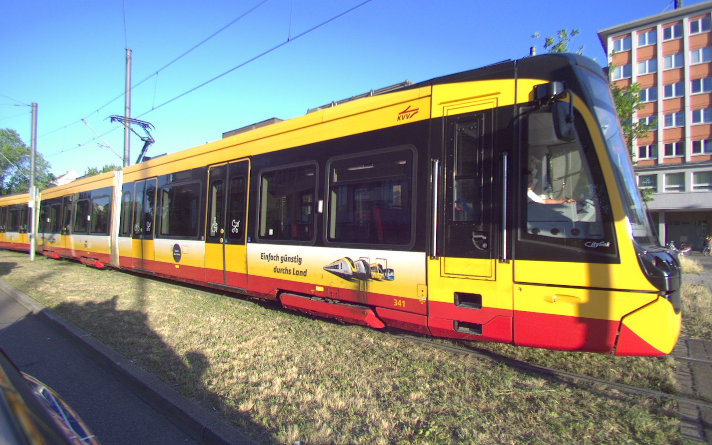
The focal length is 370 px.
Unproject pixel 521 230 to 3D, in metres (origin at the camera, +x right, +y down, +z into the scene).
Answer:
(1.75, 0.09, 3.78)

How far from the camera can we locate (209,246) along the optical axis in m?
7.49

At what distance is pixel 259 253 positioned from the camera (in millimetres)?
6367

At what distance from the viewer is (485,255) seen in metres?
3.93

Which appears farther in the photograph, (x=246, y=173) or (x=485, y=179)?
(x=246, y=173)

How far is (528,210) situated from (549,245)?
0.41 meters

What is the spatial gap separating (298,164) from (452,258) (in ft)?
9.67

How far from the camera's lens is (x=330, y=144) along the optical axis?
5393 mm

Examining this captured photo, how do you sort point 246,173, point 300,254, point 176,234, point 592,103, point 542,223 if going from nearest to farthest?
point 592,103 → point 542,223 → point 300,254 → point 246,173 → point 176,234

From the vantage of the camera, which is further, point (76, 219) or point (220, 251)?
point (76, 219)

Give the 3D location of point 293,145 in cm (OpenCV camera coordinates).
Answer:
(-90, -117, 587)

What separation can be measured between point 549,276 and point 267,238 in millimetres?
4334

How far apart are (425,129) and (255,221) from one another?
3.36m

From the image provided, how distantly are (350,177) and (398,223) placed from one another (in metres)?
0.91

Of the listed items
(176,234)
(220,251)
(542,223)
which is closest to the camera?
(542,223)

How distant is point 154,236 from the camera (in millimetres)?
9250

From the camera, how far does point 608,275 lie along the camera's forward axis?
335 centimetres

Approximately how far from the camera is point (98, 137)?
19746mm

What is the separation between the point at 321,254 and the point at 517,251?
2682mm

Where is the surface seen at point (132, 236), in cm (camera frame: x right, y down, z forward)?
(-618, 42, 1046)

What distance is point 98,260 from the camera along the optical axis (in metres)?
12.2

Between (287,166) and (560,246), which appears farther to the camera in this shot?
(287,166)

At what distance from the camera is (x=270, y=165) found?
6.21 meters
